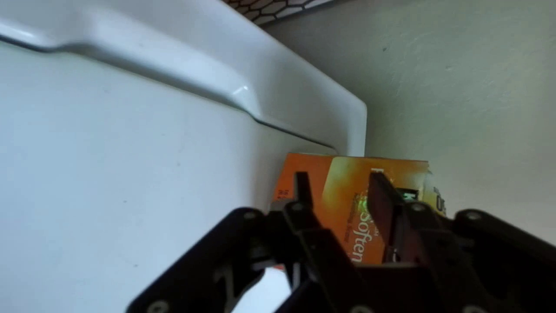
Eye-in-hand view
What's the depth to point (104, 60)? ~18.2 centimeters.
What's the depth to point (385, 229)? ~14.7 centimeters.
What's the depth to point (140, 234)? ~19.7 centimeters.
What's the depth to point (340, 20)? ~58.0 centimeters.
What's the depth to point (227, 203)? ~25.9 centimeters.
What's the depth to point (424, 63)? ~50.5 centimeters.
